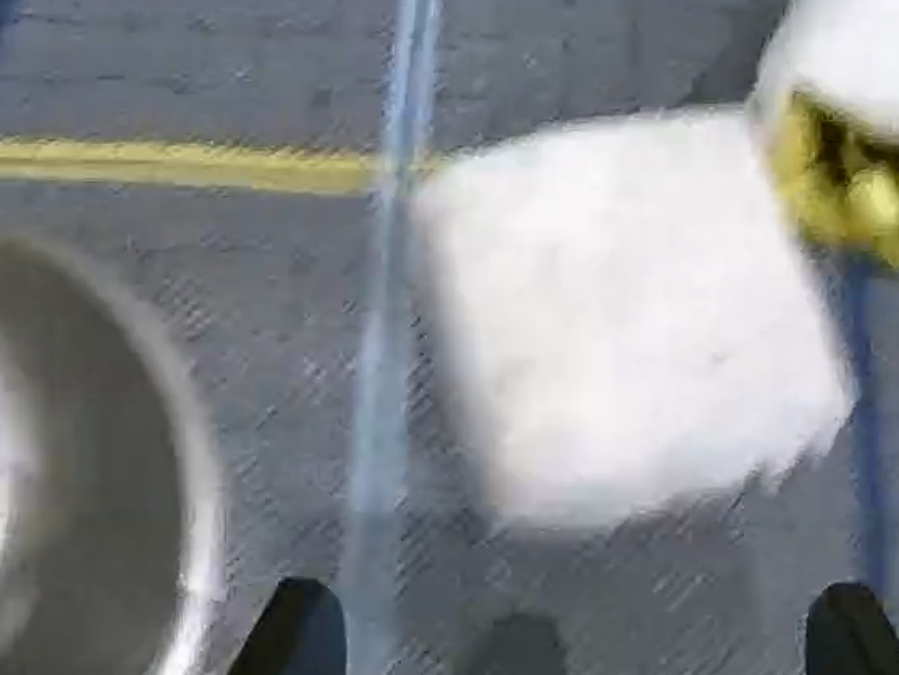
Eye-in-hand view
In a 1x2 grid whose cells are indexed by increasing x, which cell contains the white cloth near x=637, y=348, column 0 or column 1?
=> column 1
If the photo were rotated 360 degrees, which side would the white cloth near x=637, y=348 end up on, left or right?
=> right
